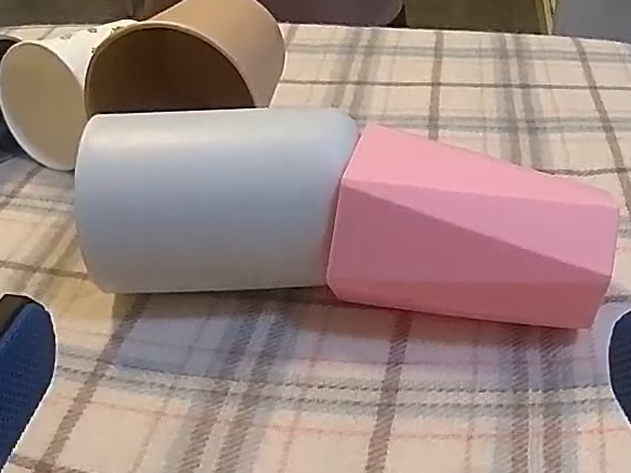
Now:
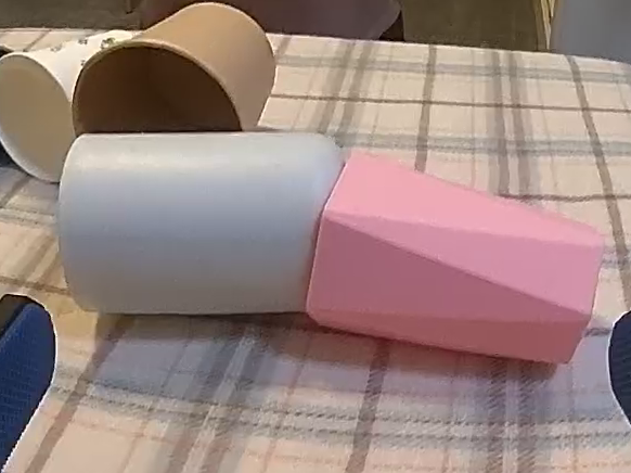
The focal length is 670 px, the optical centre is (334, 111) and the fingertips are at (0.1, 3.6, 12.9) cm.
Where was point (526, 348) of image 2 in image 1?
[547, 314]
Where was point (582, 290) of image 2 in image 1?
[601, 254]
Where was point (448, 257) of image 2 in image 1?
[468, 222]
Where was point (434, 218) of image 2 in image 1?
[452, 185]
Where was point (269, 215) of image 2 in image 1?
[286, 188]
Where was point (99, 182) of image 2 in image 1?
[115, 161]
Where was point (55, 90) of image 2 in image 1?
[67, 77]
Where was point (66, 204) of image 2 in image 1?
[82, 186]
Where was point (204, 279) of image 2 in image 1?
[222, 255]
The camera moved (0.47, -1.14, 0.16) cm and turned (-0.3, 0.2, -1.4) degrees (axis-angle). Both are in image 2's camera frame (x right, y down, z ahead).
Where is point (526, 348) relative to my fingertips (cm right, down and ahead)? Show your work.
In image 1: (547, 314)
Lens distortion: too large to triangulate
Estimated depth ≈ 21.6 cm
Right of the camera ≈ 6.7 cm
Down from the camera ≈ 8.3 cm
Offset = (right, down, depth) - fingertips = (6.7, 8.3, 21.6) - (0.1, 3.6, 12.9) = (6.6, 4.7, 8.7) cm
Between the fingers? no
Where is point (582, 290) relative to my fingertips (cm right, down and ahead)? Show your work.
In image 1: (601, 254)
Lens distortion: too large to triangulate
Estimated depth ≈ 20.7 cm
Right of the camera ≈ 8.3 cm
Down from the camera ≈ 6.0 cm
Offset = (right, down, depth) - fingertips = (8.3, 6.0, 20.7) - (0.1, 3.6, 12.9) = (8.2, 2.4, 7.8) cm
Between the fingers? no
